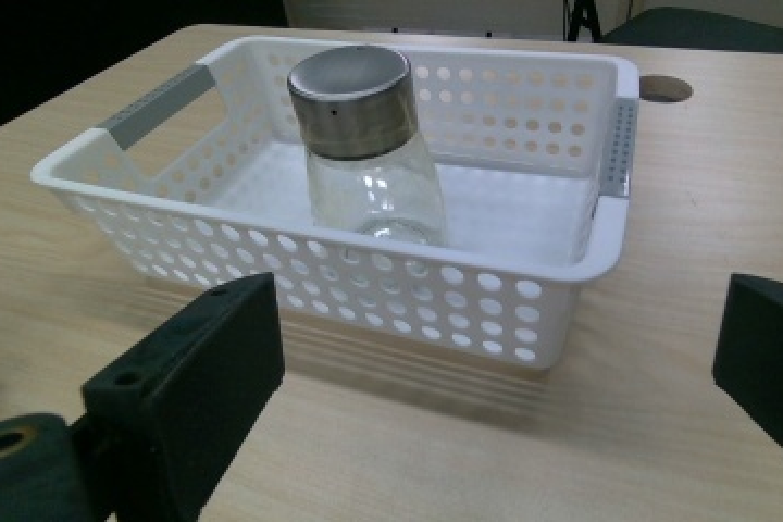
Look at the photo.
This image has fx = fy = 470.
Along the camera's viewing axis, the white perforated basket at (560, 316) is 0.17m out.
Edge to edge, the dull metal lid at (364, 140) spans 0.05m.
